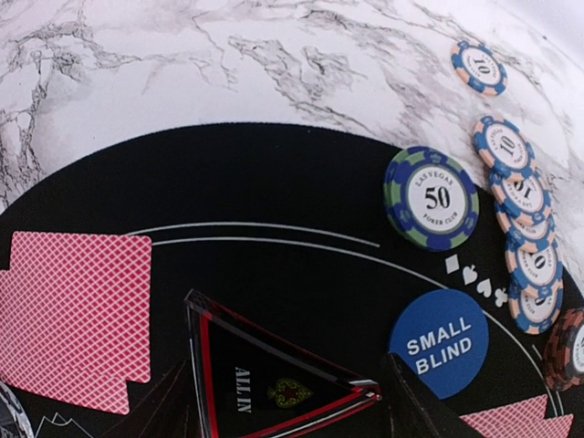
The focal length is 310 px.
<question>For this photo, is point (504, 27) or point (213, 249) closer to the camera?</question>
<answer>point (213, 249)</answer>
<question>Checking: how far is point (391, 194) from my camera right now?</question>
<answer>0.112 metres</answer>
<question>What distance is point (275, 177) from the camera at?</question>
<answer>0.131 metres</answer>
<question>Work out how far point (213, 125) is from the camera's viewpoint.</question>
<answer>0.137 metres</answer>
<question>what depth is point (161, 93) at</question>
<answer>0.144 metres</answer>
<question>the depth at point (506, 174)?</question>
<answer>0.125 metres</answer>
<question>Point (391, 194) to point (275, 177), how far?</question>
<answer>0.048 metres</answer>
